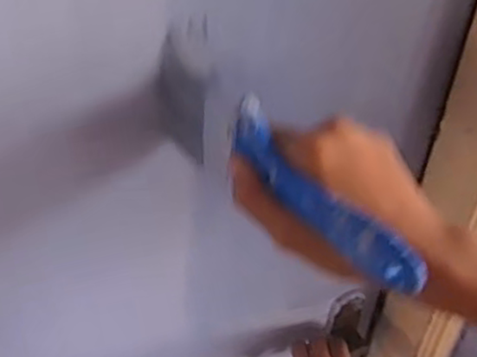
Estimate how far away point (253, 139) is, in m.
0.384
